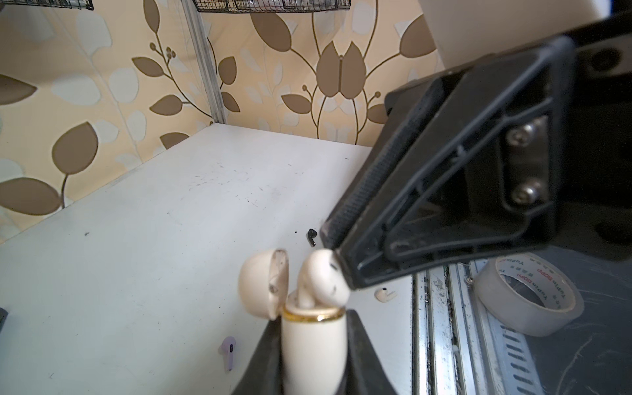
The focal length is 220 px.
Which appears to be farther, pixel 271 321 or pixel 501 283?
pixel 501 283

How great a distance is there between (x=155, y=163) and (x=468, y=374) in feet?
2.517

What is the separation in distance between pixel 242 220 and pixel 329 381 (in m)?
0.404

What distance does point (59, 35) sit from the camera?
44.3 cm

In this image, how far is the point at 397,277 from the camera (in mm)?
74

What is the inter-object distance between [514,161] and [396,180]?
42 millimetres

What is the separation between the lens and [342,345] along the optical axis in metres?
0.066

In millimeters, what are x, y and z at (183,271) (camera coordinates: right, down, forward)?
(-212, 111, 353)

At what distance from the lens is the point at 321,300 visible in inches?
2.66

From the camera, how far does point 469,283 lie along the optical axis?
32.8 cm

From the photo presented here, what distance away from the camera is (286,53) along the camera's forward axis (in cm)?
67.1

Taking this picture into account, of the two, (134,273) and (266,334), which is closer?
(266,334)

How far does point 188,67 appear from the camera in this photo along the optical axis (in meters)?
0.718

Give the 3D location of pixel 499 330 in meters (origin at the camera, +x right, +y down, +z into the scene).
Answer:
(0.235, 0.159, 0.281)

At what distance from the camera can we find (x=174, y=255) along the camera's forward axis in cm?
37.5

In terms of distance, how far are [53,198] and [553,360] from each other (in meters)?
0.890

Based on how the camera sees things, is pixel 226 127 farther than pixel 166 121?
Yes

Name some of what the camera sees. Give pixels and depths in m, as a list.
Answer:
- white tabletop (154,222): 0.435 m
- cream-white oval plastic charging case (313,352): 0.062 m
- cream-white stemmed plastic earbud (323,276): 0.068 m
- lavender plastic earbud (228,352): 0.264 m
